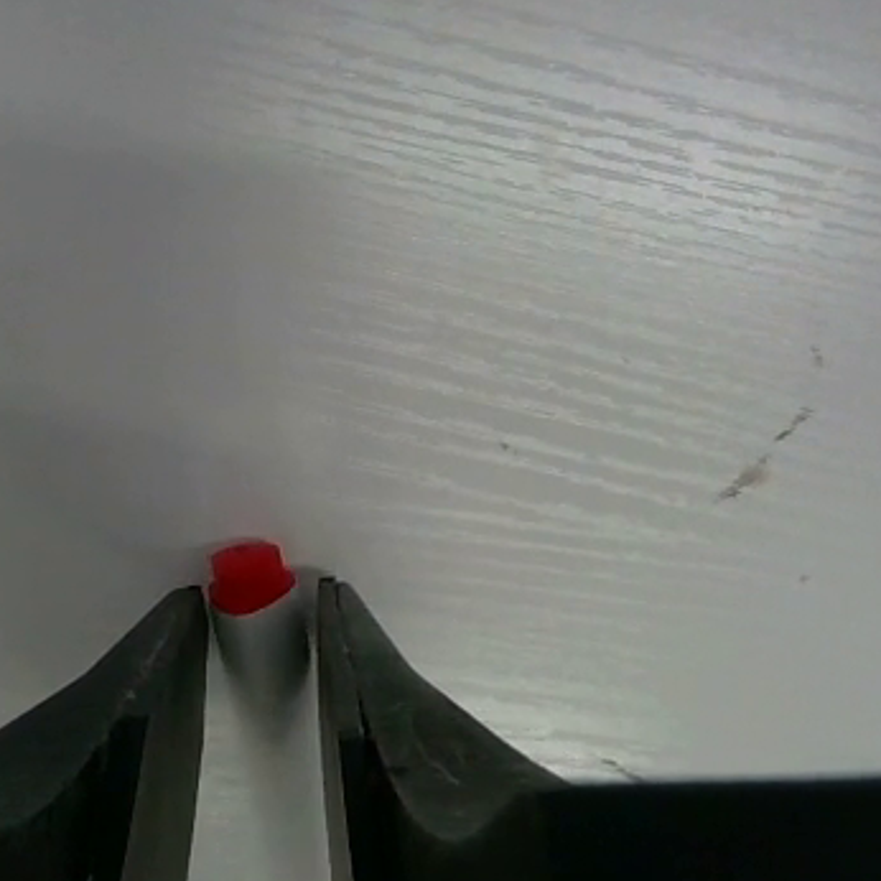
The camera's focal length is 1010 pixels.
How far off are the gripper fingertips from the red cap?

It measures 0.4 centimetres.

